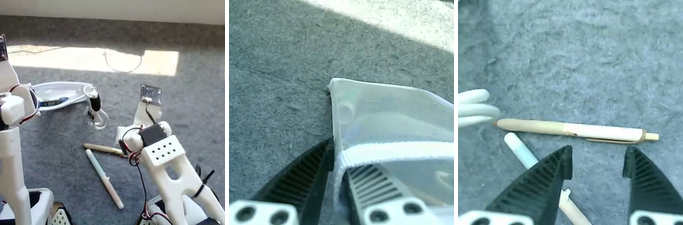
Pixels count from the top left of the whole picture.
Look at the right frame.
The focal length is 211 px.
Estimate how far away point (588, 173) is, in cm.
19.1
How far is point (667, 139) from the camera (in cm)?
17.3
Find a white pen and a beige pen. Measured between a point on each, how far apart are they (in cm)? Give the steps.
White pen: pixel (526, 157), depth ≈ 19.0 cm
Beige pen: pixel (573, 131), depth ≈ 17.8 cm
Gap across the image ≈ 4.9 cm
Depth gap = 19.0 − 17.8 = 1.2 cm
Straight-line distance = √(gap across the image² + depth gap²) = √(4.9² + 1.2²) = 5.0 cm
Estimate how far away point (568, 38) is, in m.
0.174
